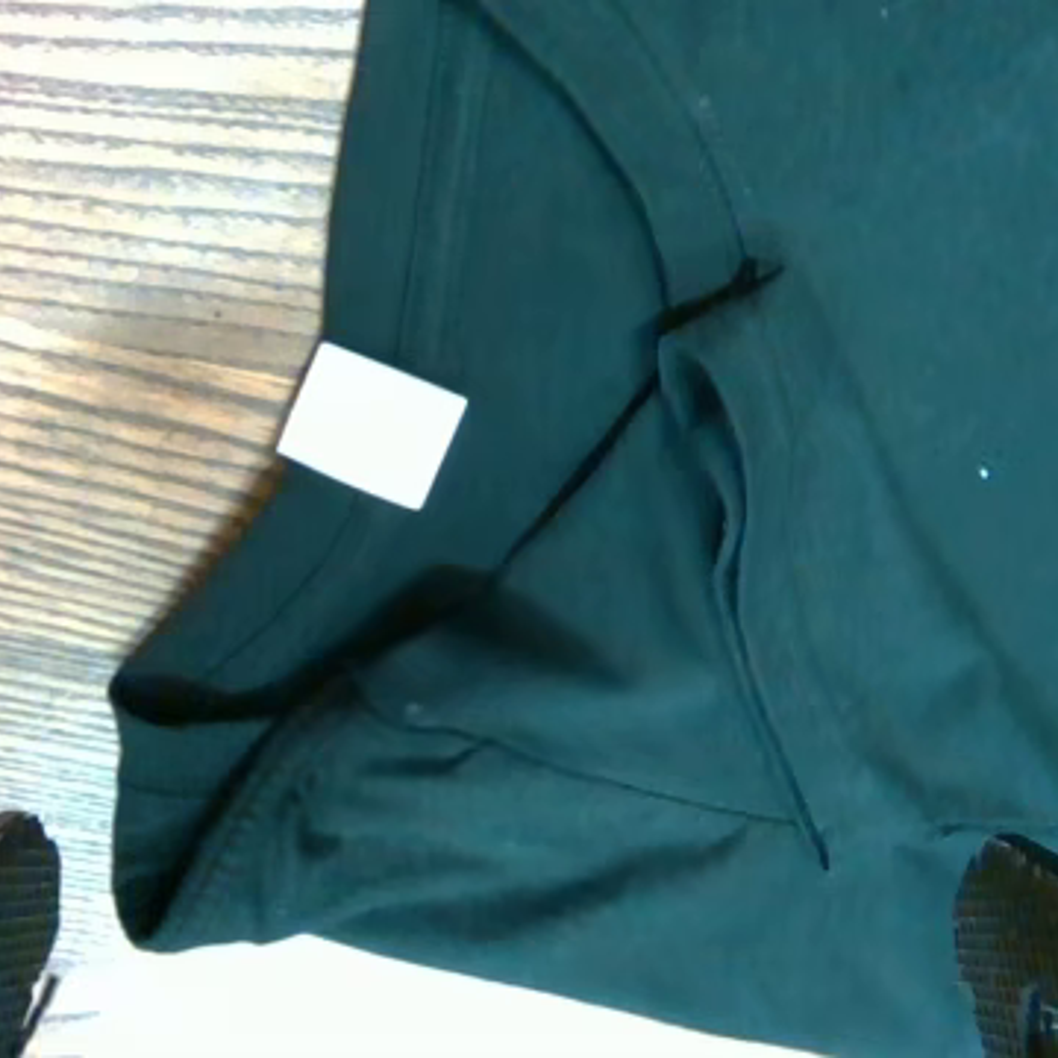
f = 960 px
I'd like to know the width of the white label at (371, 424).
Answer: 0.035 m
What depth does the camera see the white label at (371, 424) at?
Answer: 0.217 m
